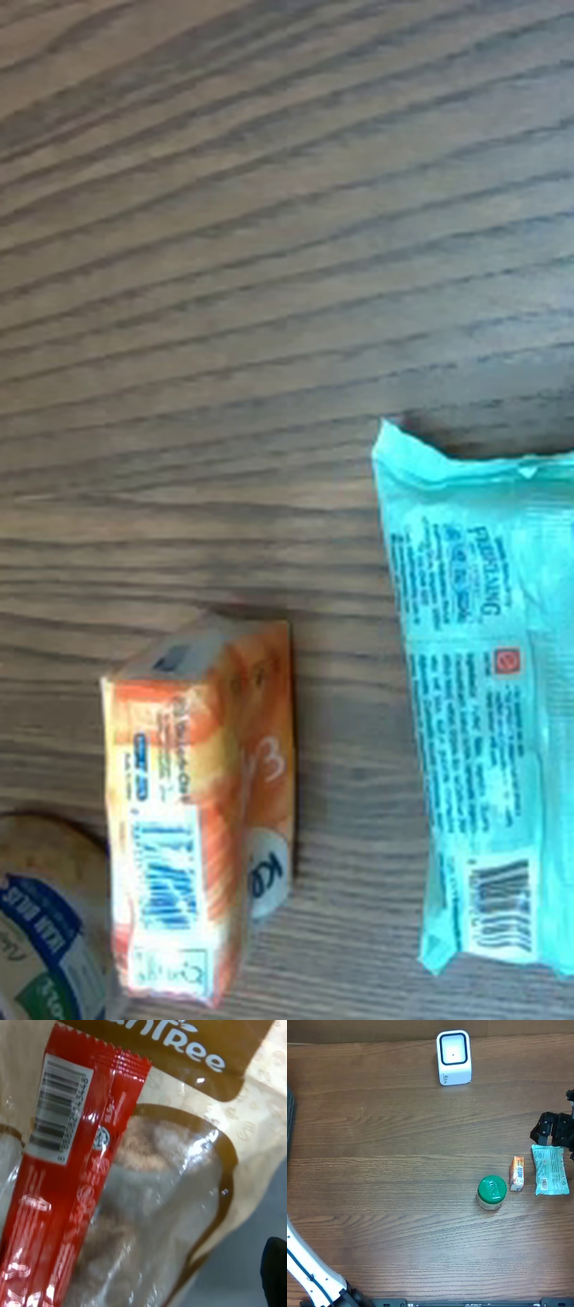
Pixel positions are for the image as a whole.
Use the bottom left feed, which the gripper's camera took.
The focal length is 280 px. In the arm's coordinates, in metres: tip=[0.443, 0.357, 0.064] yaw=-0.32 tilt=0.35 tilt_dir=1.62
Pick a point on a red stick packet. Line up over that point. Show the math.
Red stick packet: at (68, 1171)
Spot straight below the gripper: (112, 1240)
Error right in the image ~ -0.014 m
Error up in the image ~ 0.028 m
Image right, in the arm's axes = (cos(yaw), sin(yaw)) = (cos(-0.32), sin(-0.32)) = (0.949, -0.315)
Image up, in the arm's axes = (-sin(yaw), cos(yaw)) = (0.315, 0.949)
Move = error right * image right + error up * image up = -0.014 * (0.949, -0.315) + 0.028 * (0.315, 0.949) = (-0.004, 0.031) m
New position = tip + move = (0.443, 0.357) + (-0.004, 0.031) = (0.439, 0.388) m
Distance to move = sqrt((-0.004)**2 + 0.031**2) = 0.031 m
Already lined up (within 0.02 m)? 0.031 >= 0.02, so no
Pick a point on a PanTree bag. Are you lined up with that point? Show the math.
PanTree bag: at (247, 1146)
Spot straight below the gripper: (112, 1240)
Error right in the image ~ 0.049 m
Error up in the image ~ 0.036 m
Image right, in the arm's axes = (cos(yaw), sin(yaw)) = (cos(-0.32), sin(-0.32)) = (0.949, -0.315)
Image up, in the arm's axes = (-sin(yaw), cos(yaw)) = (0.315, 0.949)
Move = error right * image right + error up * image up = 0.049 * (0.949, -0.315) + 0.036 * (0.315, 0.949) = (0.058, 0.019) m
New position = tip + move = (0.443, 0.357) + (0.058, 0.019) = (0.501, 0.376) m
Distance to move = sqrt(0.058**2 + 0.019**2) = 0.061 m
Lined up (within 0.02 m)? 0.061 >= 0.02, so no
